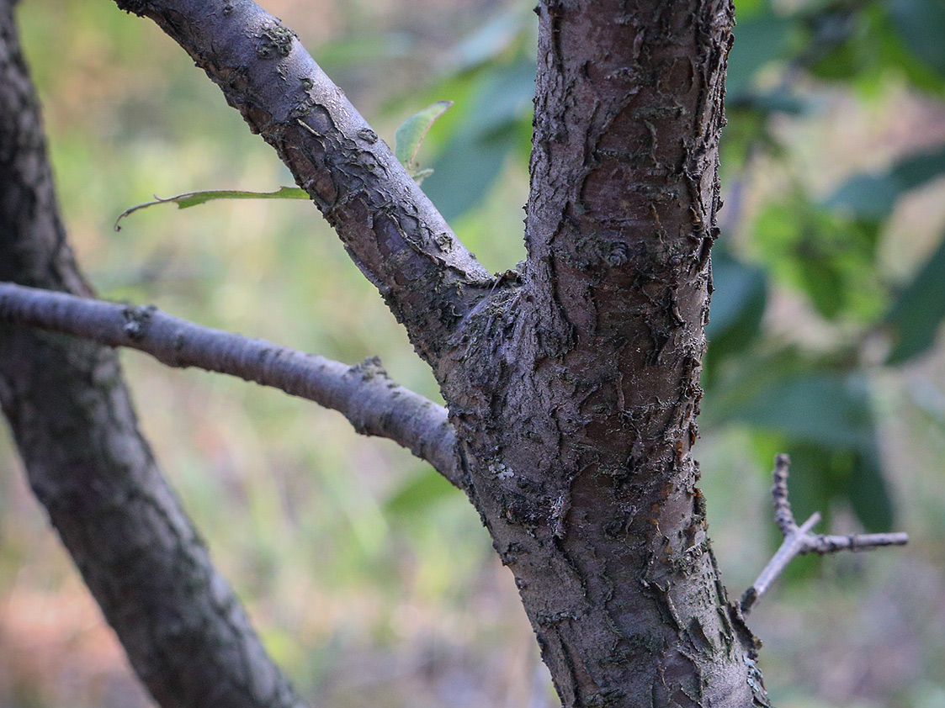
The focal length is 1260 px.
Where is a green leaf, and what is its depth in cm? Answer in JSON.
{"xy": [215, 195], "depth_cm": 42.1}
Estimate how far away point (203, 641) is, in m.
0.624
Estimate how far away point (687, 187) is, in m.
0.385
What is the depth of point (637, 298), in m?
0.396
